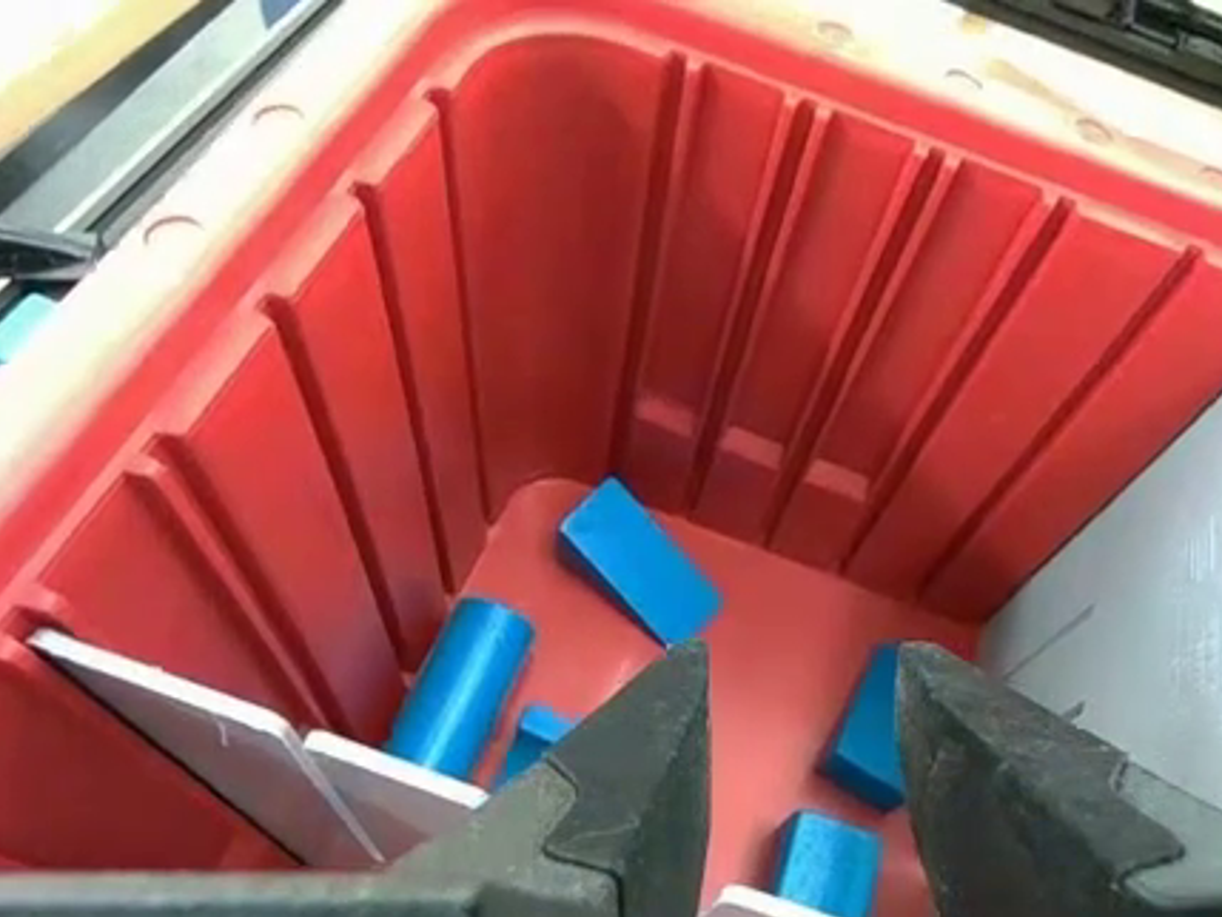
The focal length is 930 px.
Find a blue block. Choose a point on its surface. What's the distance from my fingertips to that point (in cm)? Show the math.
Where the fingertips would meet: pixel (806, 682), depth ~ 11.0 cm
Blue block: pixel (619, 551), depth ~ 34.8 cm
Forward = object depth - fingertip depth = 34.8 - 11.0 = 23.8 cm
Right of the fingertips ~ -4.8 cm
Down from the fingertips ~ -0.8 cm
Straight-line distance = sqrt(forward**2 + right**2 + down**2) = sqrt(23.8**2 + (-4.8)**2 + (-0.8)**2) = 24.3 cm
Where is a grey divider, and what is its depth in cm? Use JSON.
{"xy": [1157, 636], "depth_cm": 23.2}
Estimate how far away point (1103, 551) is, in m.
0.28
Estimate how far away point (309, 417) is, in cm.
19.5
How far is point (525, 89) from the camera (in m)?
0.22
